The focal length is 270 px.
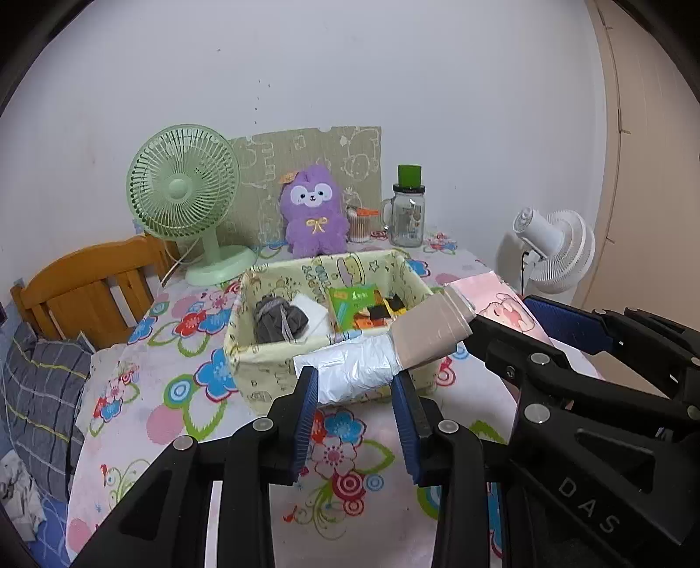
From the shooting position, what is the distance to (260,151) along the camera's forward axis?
54.0 cm

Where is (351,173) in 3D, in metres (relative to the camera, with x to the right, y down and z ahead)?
(-0.004, -0.332, 0.620)

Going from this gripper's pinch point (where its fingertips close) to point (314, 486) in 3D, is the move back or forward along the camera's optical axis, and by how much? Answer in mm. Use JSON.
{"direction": "forward", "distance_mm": 63}

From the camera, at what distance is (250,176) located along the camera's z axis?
568mm

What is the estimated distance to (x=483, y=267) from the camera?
1.702 feet

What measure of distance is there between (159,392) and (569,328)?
40.9cm

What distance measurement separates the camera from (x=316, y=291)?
348mm

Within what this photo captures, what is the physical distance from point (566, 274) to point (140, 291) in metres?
1.231

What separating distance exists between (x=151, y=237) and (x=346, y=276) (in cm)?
55.1

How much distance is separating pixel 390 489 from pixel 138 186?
0.559m

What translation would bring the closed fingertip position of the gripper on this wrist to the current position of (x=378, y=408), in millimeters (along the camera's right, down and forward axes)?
(27, 71, 132)

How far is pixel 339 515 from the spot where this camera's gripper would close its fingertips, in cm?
14.3

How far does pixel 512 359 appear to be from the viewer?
0.084m

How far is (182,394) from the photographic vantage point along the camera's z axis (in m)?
0.272

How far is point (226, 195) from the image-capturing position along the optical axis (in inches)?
16.21

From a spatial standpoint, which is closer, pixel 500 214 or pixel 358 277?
pixel 358 277

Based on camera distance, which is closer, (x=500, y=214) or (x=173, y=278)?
(x=173, y=278)

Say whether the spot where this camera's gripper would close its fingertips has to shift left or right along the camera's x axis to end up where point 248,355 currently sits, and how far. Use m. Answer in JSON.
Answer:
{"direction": "left", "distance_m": 0.080}

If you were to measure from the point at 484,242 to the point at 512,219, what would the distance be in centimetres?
14.7

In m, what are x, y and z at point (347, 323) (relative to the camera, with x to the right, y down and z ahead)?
(-0.005, 0.017, 0.245)

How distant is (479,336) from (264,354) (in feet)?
0.505

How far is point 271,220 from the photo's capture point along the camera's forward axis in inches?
25.21

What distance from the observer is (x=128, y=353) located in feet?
1.076

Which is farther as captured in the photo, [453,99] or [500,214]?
[500,214]

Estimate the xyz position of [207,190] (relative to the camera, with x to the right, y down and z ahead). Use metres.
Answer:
(-0.245, -0.194, 0.378)

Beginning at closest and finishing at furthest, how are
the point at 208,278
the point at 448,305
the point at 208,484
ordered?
the point at 208,484
the point at 448,305
the point at 208,278

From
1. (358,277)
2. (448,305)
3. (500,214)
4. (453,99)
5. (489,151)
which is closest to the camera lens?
(448,305)
